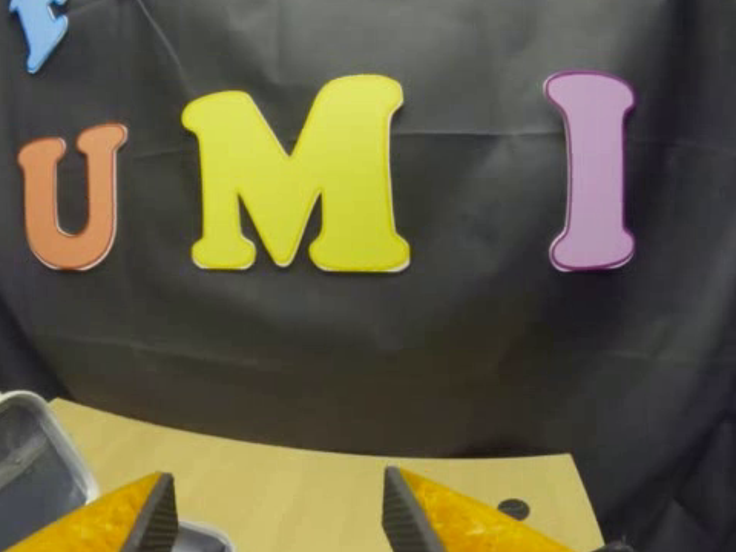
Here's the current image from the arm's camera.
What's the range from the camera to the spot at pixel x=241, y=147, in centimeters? 73.5 centimeters
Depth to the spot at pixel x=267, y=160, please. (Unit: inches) 28.7 inches
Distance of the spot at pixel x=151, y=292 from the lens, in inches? 32.9 inches
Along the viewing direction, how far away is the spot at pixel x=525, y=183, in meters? 0.669 meters
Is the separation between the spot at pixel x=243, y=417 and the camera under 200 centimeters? yes
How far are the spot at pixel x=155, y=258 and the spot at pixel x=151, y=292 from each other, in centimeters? 7.2 centimeters
